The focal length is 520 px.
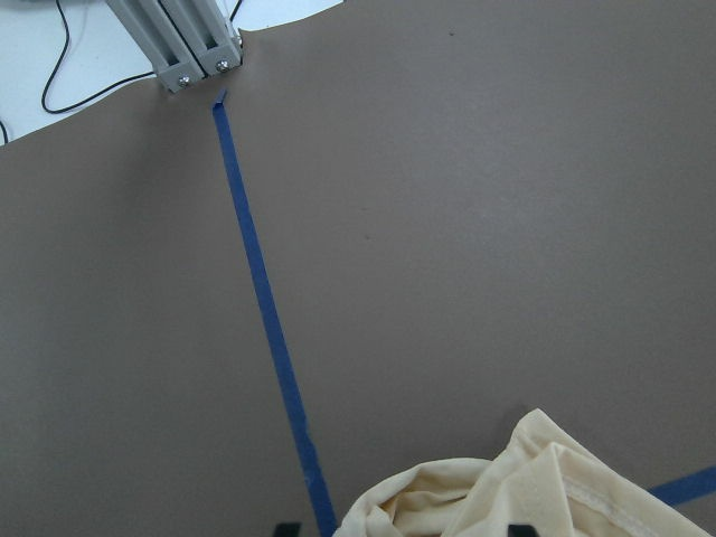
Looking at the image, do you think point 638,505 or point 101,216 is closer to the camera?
point 638,505

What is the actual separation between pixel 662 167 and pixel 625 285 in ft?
0.27

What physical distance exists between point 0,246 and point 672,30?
0.51 meters

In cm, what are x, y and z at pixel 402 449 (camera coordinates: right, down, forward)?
(2.3, 9.7, 27.5)

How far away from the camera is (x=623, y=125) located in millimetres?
323

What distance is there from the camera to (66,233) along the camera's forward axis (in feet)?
1.27

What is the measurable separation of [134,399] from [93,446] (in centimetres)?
3.5

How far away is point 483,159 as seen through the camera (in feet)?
1.10

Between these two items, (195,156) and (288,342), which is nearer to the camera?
(288,342)

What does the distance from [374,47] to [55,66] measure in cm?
47.4

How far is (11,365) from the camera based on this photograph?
1.144ft

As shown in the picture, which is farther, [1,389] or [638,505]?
[1,389]

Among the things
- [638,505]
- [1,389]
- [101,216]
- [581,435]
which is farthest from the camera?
[101,216]

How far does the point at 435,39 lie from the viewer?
386 mm

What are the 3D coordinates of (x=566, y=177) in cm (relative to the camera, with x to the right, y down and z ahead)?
(12.7, -5.5, 31.7)

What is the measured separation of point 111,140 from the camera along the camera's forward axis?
416 millimetres

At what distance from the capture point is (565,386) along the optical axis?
0.885ft

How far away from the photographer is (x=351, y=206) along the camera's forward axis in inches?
13.45

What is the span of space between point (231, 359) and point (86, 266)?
140 millimetres

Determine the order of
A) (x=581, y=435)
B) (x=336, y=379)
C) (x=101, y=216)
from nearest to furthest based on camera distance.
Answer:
(x=581, y=435) < (x=336, y=379) < (x=101, y=216)

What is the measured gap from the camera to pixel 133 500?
0.959ft

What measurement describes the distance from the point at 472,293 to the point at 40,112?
582 mm

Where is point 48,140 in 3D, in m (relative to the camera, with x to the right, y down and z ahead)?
(-0.260, -0.106, 0.432)
